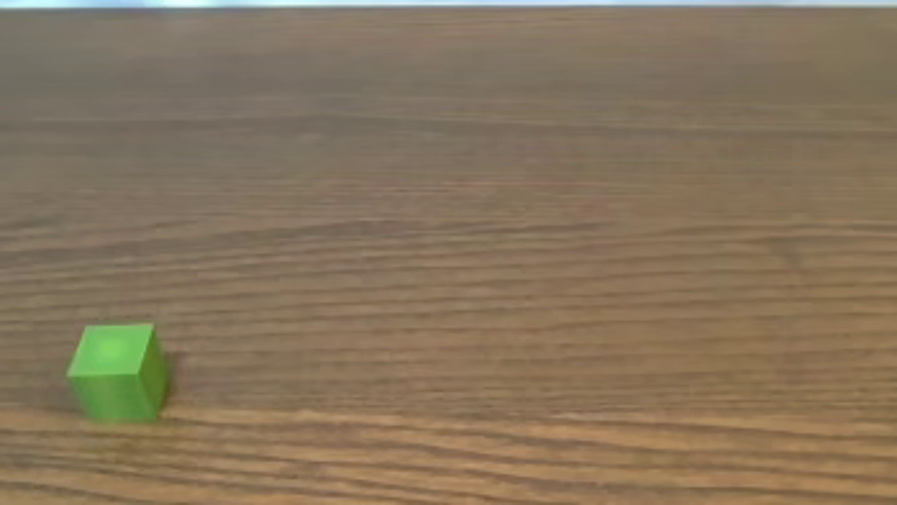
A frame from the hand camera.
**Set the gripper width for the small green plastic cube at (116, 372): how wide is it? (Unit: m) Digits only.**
0.035

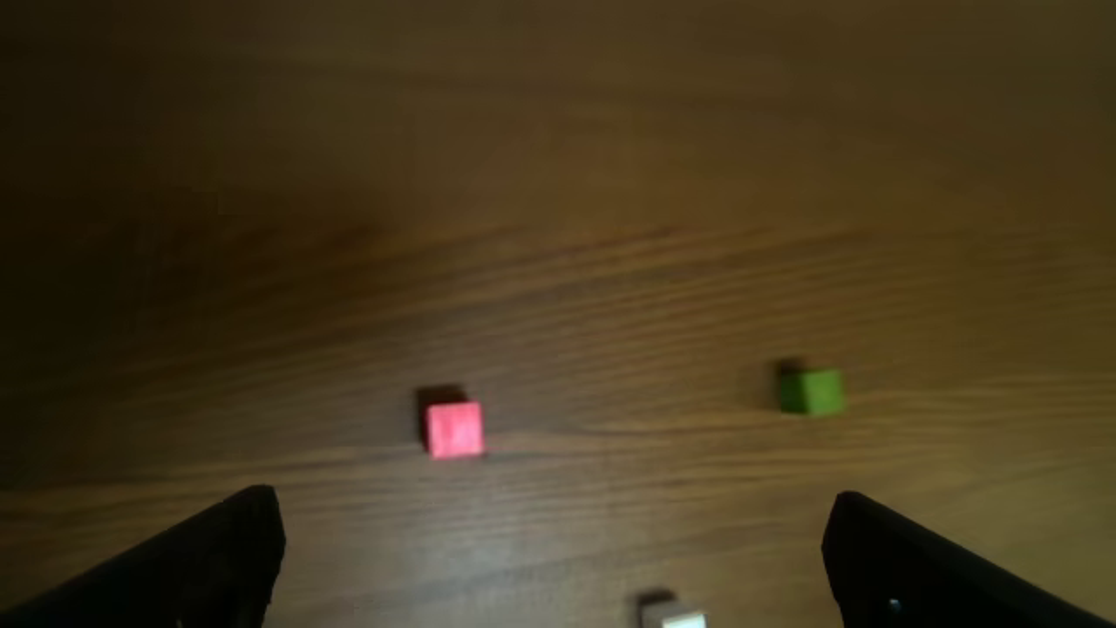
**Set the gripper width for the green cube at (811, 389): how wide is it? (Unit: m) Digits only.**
0.038

